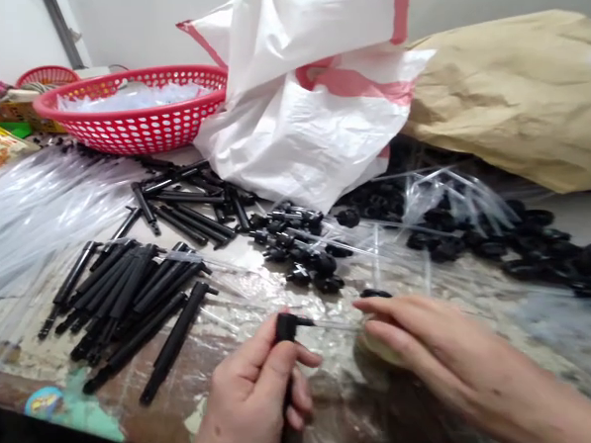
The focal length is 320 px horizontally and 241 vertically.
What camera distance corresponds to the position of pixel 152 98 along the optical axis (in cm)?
61.0

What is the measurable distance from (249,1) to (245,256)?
0.521 metres

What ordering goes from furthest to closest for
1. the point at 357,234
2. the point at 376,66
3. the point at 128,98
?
1. the point at 128,98
2. the point at 376,66
3. the point at 357,234

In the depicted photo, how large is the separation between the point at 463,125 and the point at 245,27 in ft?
1.270

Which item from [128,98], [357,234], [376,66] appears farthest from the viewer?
[128,98]

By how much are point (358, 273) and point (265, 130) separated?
287 mm

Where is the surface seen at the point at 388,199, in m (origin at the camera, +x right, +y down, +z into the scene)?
(0.128, -0.047, 0.532)

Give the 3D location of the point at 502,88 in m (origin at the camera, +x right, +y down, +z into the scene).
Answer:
(0.286, -0.257, 0.530)

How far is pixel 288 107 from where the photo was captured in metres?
0.452

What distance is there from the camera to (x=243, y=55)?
462 millimetres

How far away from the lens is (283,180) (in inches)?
18.81

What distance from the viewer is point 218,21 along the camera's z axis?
0.460 metres

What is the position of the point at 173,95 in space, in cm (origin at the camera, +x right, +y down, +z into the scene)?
(-25.9, -37.0, 62.0)

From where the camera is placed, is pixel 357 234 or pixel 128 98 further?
pixel 128 98

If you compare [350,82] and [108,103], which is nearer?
[350,82]

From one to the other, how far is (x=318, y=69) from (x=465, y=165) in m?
0.308

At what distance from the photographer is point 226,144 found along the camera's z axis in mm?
518

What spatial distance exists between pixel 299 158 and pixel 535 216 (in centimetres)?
31.5

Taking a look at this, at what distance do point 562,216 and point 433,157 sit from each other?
17.7cm

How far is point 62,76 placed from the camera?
2.230 ft

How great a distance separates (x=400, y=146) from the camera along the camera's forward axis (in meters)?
0.644

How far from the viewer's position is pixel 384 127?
488 mm

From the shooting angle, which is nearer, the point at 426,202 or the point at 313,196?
the point at 313,196
